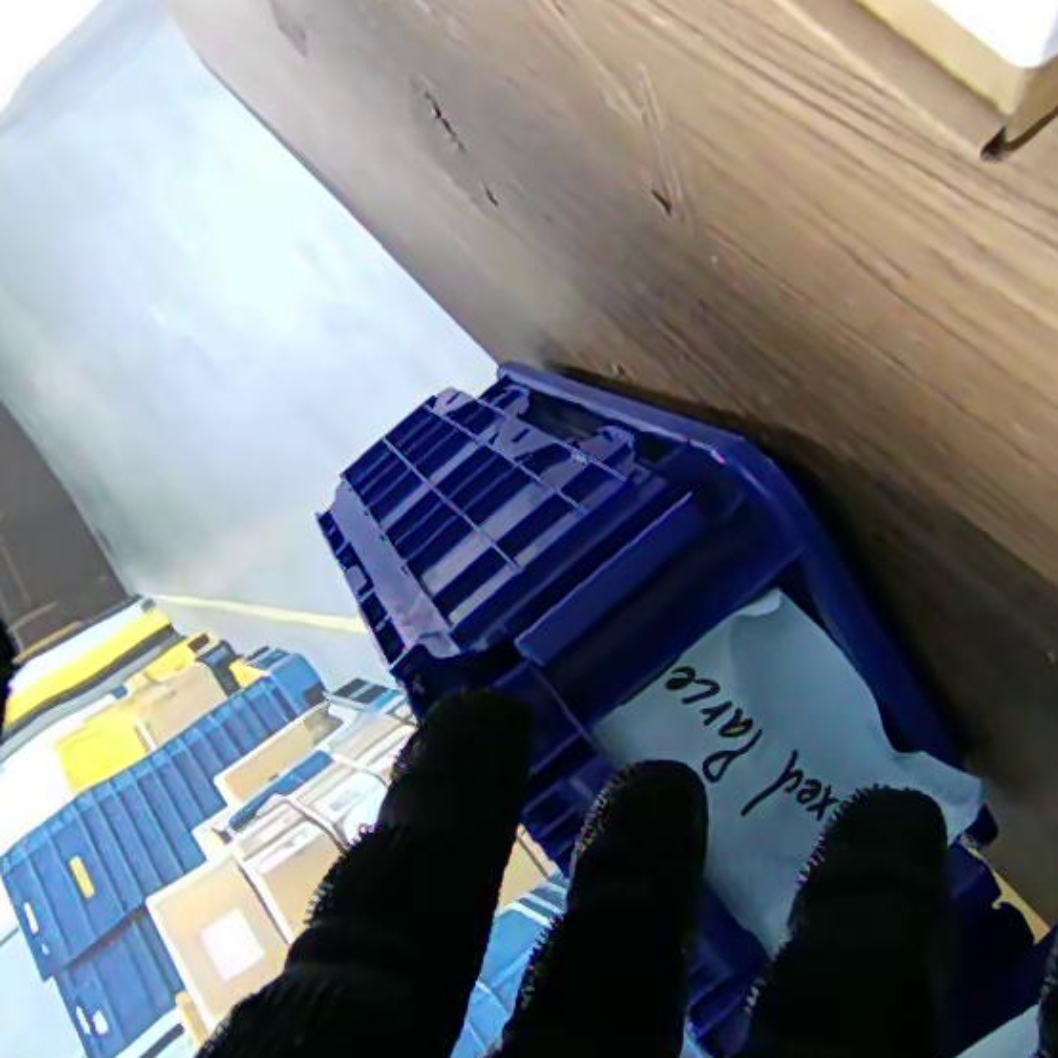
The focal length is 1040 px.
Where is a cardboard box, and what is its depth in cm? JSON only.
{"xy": [295, 740], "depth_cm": 66.6}
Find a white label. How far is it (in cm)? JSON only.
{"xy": [235, 950], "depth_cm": 58.9}
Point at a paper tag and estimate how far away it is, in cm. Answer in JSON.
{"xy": [761, 707], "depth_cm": 35.7}
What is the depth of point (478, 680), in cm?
33.4
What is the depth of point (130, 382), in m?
0.856
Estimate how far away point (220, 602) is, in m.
0.742
